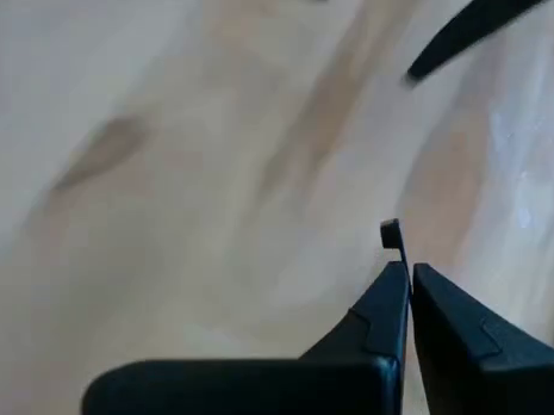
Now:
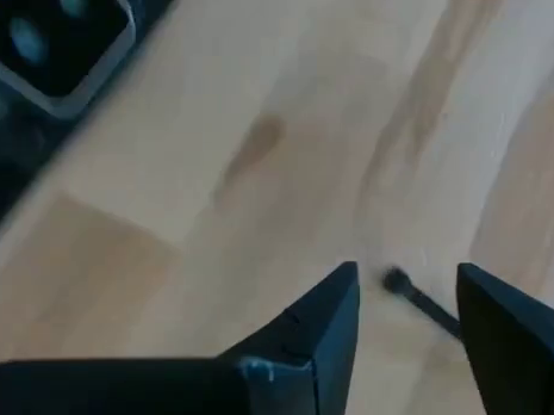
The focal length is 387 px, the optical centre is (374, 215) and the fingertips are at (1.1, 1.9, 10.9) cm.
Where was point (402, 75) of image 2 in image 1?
[301, 84]
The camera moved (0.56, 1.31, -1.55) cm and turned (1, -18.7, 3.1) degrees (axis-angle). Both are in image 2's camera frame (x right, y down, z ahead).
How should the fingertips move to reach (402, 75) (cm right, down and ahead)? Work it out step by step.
In image 1: (301, 84)
Lens distortion: small
Corrected for the turn = (301, 84) rotated by (-1, 18.7, -3.1) degrees = (422, 94)
Shift in x = 422 - 402 = 20 px
Pixels from centre = 422 - 374 = 48 px
Depth = (focal length * move right - pixels from centre * move ahead) / shift = (387 * 0.56 - 48 * (-1.55)) / 20 = (216.72 - (-74.4)) / 20 = 291.12 / 20 = 14.6 cm
Right of the camera = (x - centre x) * depth / focal length = (402 - 374) * 14.6 / 387 = 1.1 cm
Down from the camera = (y - centre y) * depth / focal length = (75 - 215) * 14.6 / 387 = -5.3 cm
From the fingertips = (right, down, depth) - fingertips = (1.1, -5.3, 14.6) - (1.1, 1.9, 10.9) = (0.0, -7.2, 3.7) cm
Between the fingers? no
